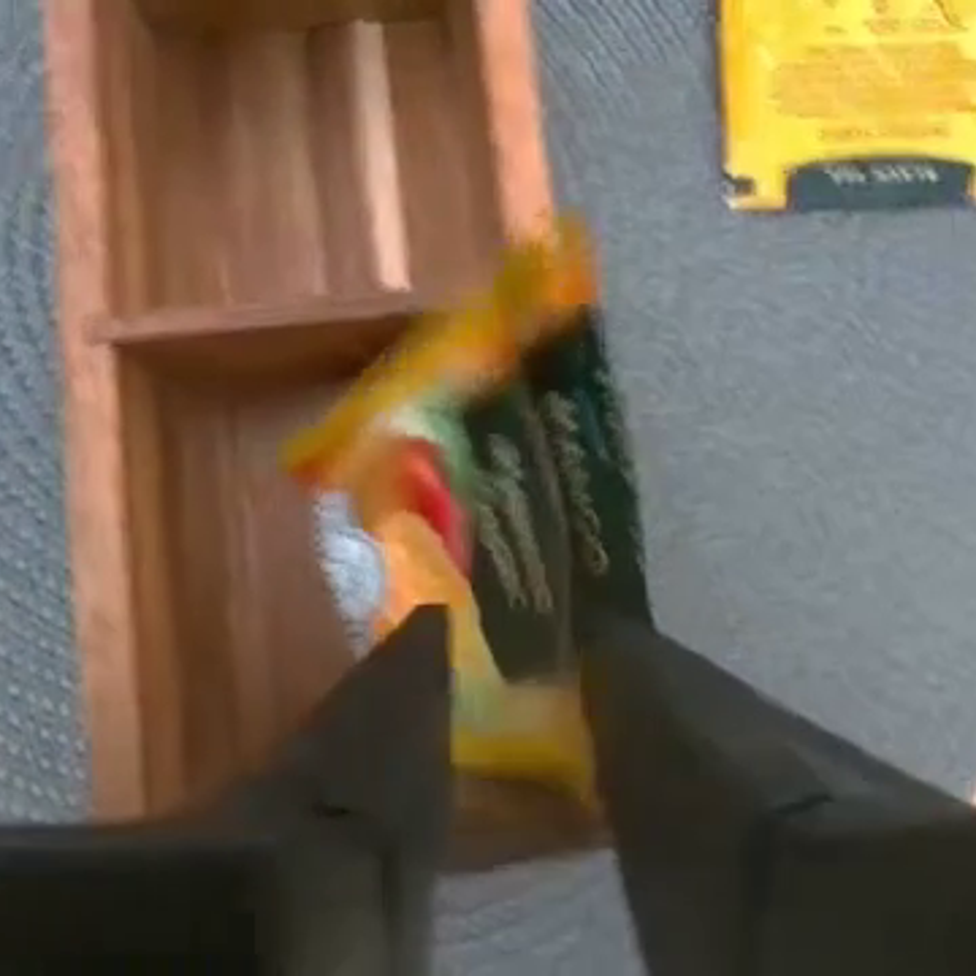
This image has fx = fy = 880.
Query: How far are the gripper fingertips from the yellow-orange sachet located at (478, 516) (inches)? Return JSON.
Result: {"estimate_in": 0.9}
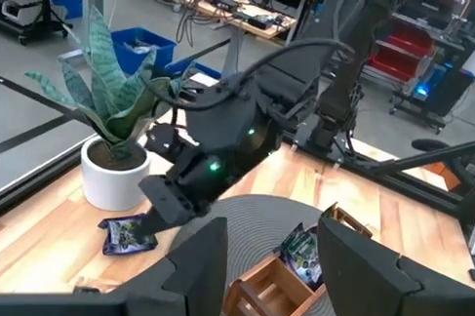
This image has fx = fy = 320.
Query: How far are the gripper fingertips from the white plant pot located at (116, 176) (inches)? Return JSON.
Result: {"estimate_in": 14.3}
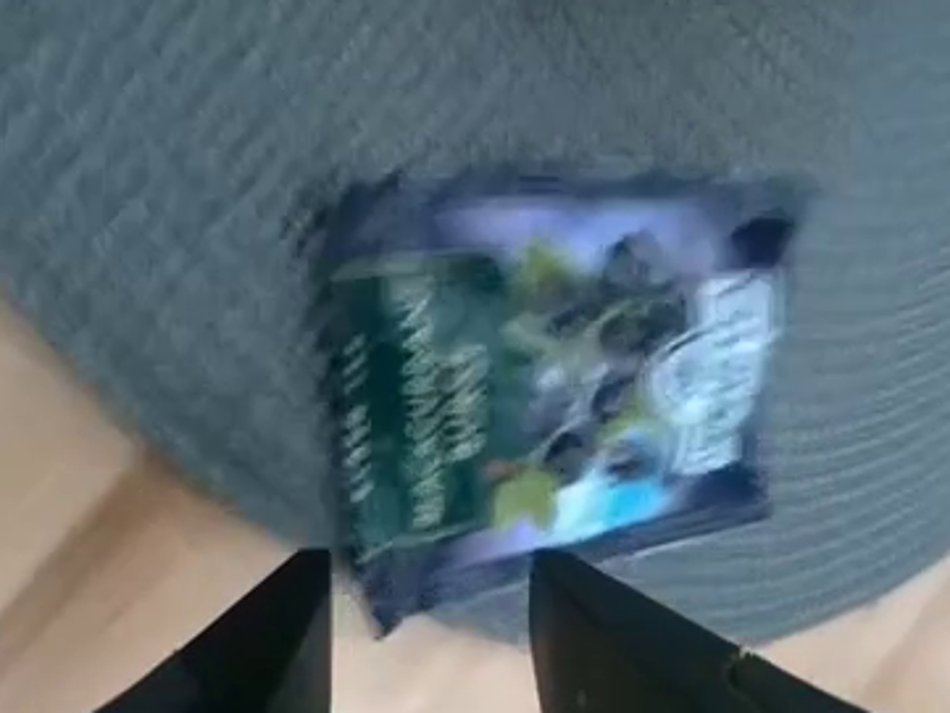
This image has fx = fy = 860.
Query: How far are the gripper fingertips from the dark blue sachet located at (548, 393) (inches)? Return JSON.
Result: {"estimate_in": 1.4}
